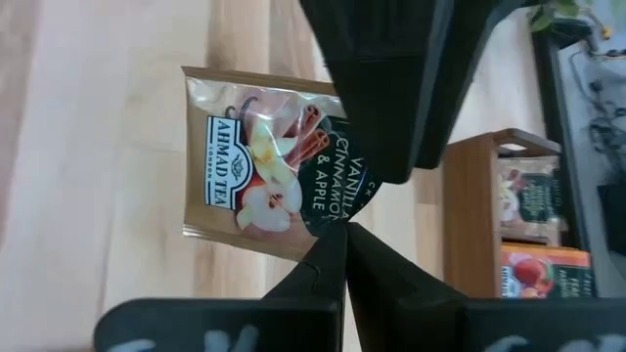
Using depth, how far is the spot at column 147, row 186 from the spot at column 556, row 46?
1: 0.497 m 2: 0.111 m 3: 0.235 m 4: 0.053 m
1
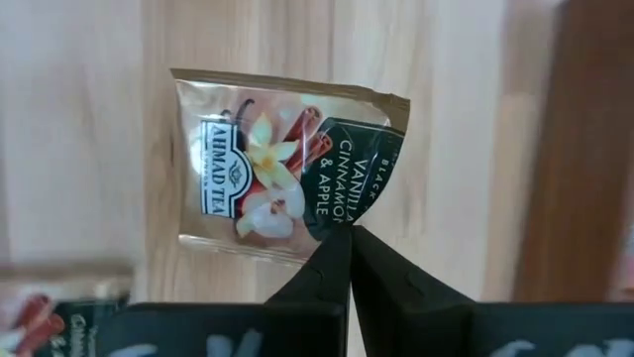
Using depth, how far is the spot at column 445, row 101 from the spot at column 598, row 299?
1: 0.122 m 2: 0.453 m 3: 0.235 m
1
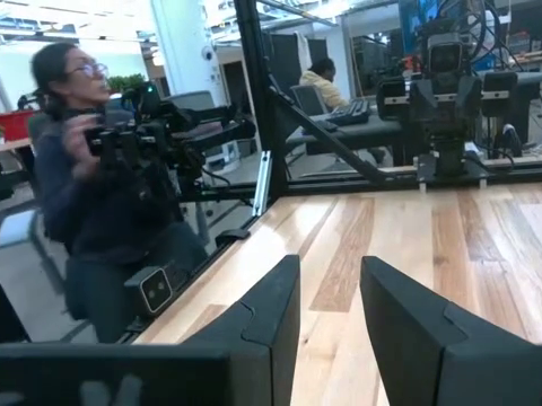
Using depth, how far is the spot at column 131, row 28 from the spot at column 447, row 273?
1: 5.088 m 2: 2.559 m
1
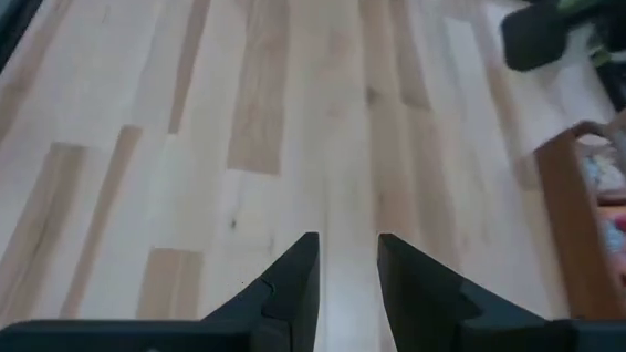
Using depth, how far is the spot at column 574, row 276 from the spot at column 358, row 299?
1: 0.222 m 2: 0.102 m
1
